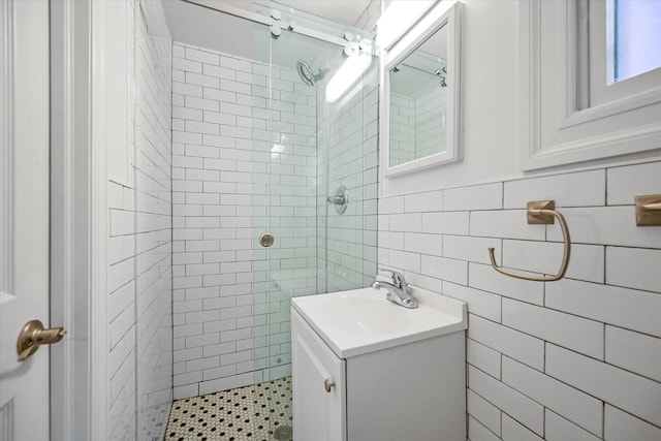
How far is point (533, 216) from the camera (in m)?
0.647
